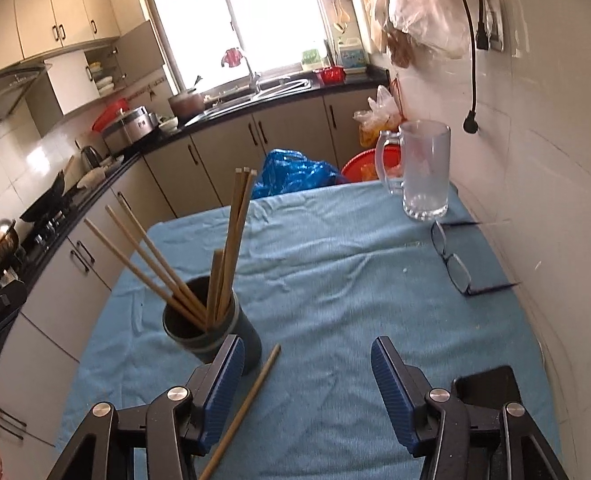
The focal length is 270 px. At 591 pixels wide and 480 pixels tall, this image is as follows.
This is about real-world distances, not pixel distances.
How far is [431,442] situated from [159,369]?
366 millimetres

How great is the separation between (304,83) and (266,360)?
1506 millimetres

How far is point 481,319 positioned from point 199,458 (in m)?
0.360

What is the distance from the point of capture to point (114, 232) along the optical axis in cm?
115.0

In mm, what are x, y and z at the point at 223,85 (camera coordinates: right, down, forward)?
(-525, -1142, 1718)

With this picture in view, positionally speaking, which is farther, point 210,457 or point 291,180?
point 291,180

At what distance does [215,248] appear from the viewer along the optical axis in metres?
0.496

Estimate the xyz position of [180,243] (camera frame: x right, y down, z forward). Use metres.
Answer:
(-0.240, 0.003, 0.536)

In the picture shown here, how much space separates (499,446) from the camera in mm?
43

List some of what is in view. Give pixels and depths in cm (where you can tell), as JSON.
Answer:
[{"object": "black phone", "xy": [493, 389], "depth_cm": 18.7}, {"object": "glass mug", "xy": [427, 176]}, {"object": "cup", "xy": [205, 345], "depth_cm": 23.2}]

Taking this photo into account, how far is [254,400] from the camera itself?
259mm

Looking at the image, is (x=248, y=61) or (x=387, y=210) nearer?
(x=387, y=210)

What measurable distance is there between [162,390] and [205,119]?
1.426 m

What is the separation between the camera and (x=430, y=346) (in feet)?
0.839

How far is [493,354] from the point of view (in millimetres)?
220

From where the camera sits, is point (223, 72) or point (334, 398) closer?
point (334, 398)

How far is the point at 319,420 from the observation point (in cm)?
22.6

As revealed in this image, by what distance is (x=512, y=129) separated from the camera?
35.0 centimetres
